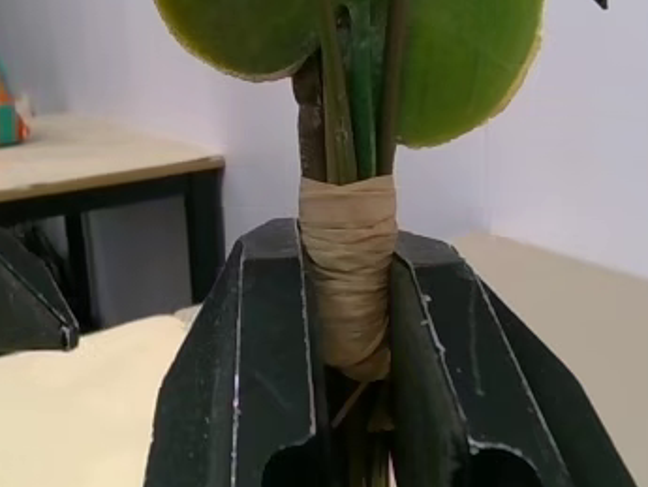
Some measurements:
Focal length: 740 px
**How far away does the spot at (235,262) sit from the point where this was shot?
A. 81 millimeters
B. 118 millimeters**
A

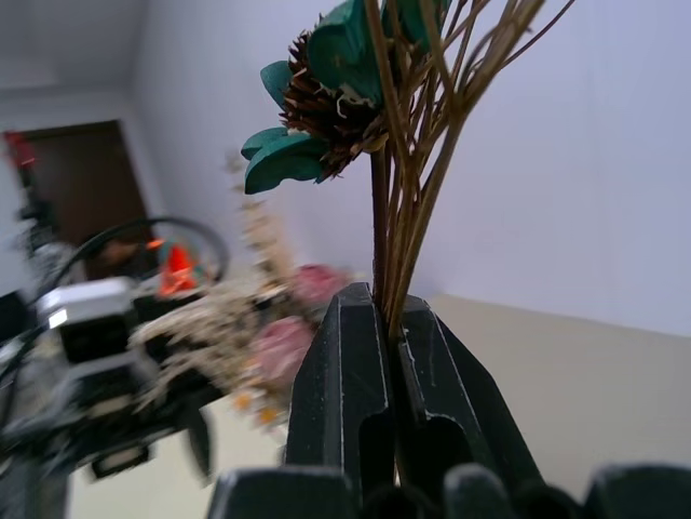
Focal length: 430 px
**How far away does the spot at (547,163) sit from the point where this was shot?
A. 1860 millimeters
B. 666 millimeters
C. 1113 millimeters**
B

